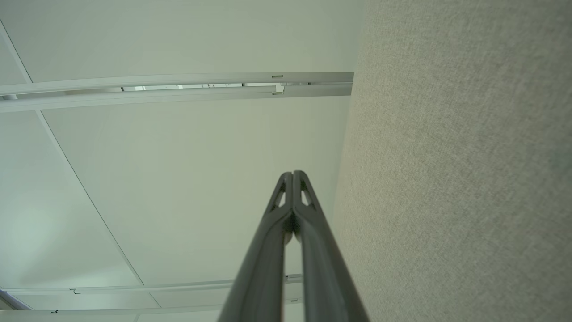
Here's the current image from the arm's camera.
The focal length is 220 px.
Estimate how far point (135, 57) lies from point (198, 224) in the physical scene.
A. 13.5 in B. 24.7 in
B. 24.7 in
How far does the camera sit from point (149, 151)?
A. 128.4 in B. 13.6 in C. 60.7 in D. 28.7 in
D. 28.7 in
In three-dimensional space, how far apart are point (351, 27) and point (391, 206)?
A. 100.7 in B. 46.6 in C. 21.6 in D. 217.2 in
C. 21.6 in
